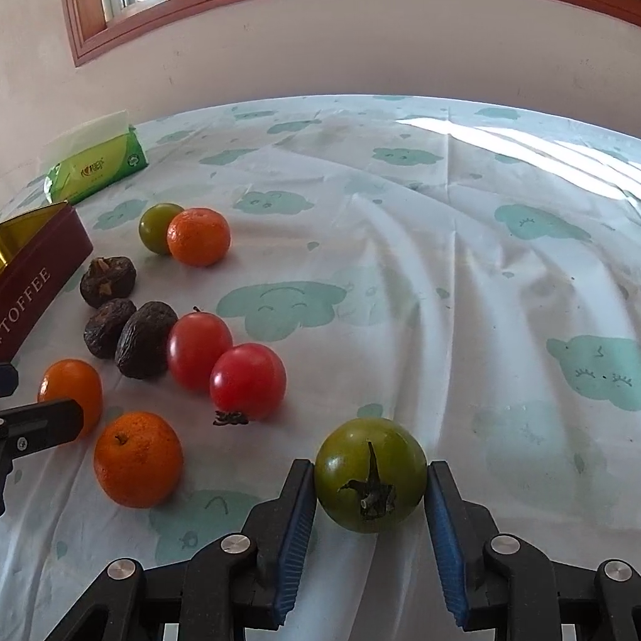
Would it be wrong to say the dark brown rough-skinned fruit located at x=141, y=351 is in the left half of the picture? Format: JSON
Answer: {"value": "no"}
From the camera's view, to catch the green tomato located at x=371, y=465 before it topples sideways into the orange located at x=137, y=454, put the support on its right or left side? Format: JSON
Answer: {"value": "left"}
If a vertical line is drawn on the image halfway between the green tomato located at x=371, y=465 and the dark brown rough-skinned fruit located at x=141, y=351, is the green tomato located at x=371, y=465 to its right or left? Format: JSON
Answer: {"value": "right"}
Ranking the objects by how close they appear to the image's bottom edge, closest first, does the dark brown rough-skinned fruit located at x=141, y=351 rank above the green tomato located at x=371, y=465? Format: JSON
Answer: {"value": "no"}
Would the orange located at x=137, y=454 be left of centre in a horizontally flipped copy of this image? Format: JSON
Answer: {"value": "no"}
